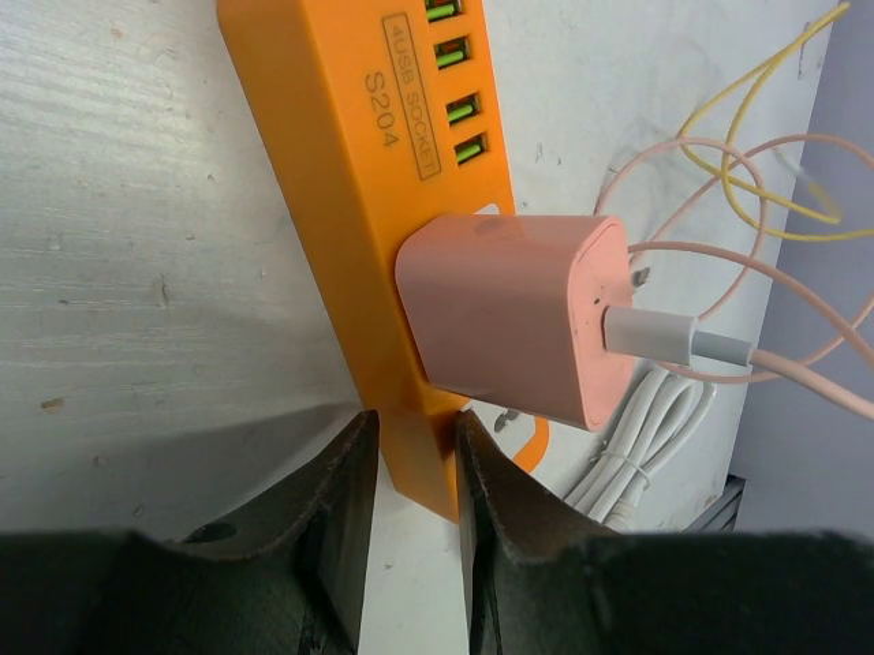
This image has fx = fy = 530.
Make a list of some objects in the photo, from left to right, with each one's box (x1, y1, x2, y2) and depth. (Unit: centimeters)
- orange power strip: [218, 0, 515, 520], 10.8 cm
- pink charger plug: [396, 214, 634, 430], 10.2 cm
- white coiled cable: [565, 367, 716, 531], 31.2 cm

